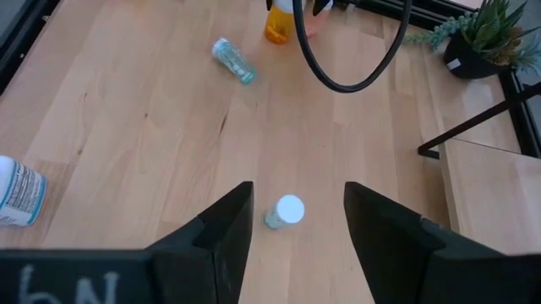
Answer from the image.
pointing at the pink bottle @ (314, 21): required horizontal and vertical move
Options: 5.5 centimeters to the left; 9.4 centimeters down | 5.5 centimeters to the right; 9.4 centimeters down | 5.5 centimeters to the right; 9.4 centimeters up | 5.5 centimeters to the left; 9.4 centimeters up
5.5 centimeters to the right; 9.4 centimeters up
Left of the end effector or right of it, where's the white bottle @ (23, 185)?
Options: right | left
left
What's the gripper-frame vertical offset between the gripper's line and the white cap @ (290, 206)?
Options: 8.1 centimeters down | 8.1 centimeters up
8.1 centimeters down
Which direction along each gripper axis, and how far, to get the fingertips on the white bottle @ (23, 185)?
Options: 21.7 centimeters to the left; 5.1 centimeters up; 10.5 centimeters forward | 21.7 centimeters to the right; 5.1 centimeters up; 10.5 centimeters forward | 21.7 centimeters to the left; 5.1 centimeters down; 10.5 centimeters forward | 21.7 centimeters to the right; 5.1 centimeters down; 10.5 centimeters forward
21.7 centimeters to the left; 5.1 centimeters down; 10.5 centimeters forward
